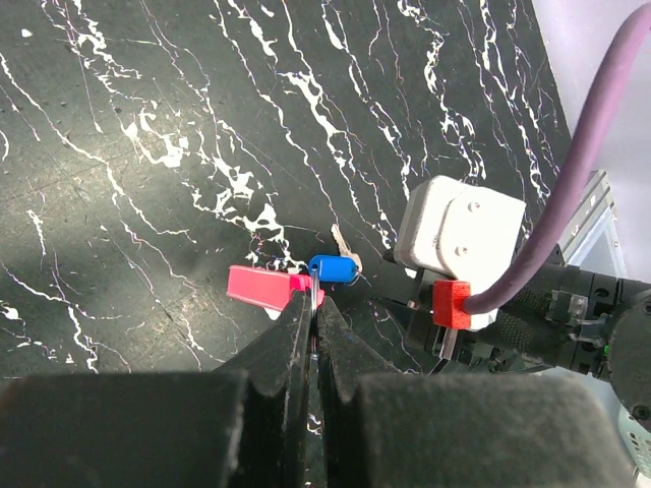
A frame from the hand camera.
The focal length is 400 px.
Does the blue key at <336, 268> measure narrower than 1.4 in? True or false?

True

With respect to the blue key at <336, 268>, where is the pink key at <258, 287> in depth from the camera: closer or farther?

Closer

